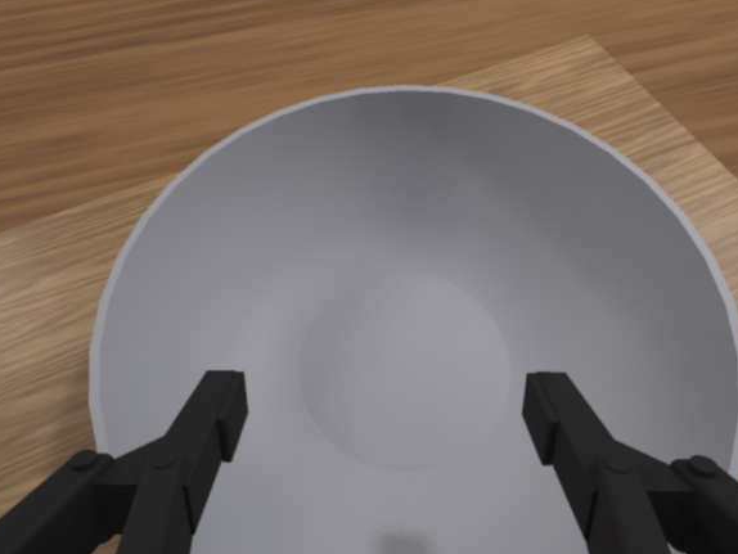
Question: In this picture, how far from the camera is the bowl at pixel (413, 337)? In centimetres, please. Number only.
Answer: 21.8

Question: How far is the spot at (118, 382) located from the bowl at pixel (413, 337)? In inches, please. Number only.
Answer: 4.2

